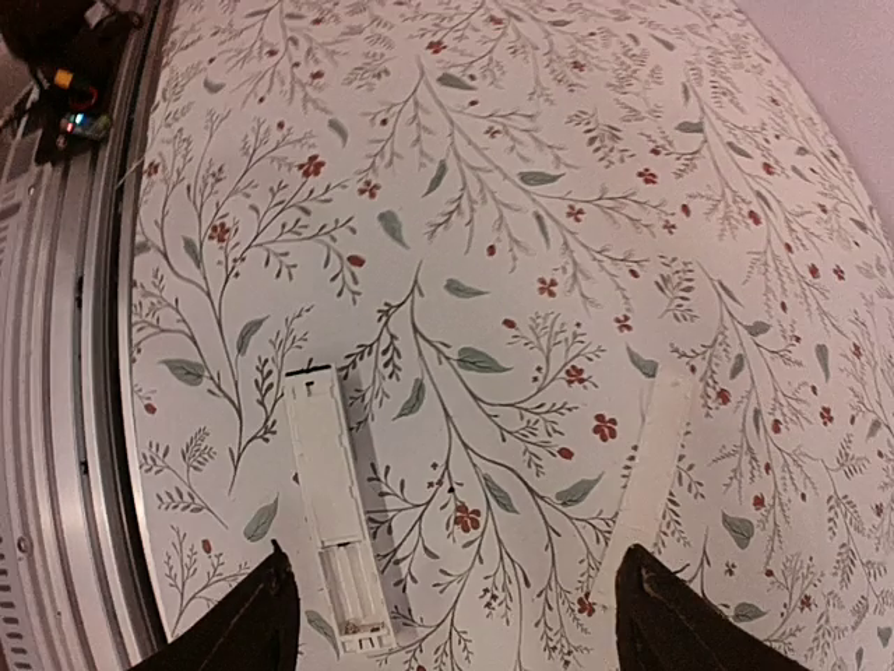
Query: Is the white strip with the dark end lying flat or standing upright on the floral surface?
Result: It is lying flat on the floral surface.
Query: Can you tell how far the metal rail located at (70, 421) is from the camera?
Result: 23.3 cm
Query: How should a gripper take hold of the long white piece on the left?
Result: Close the fingers across its narrow width, near the middle of its length, and grip gently.
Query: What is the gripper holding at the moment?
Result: Nothing
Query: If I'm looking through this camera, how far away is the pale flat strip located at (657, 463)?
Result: 26.0 cm
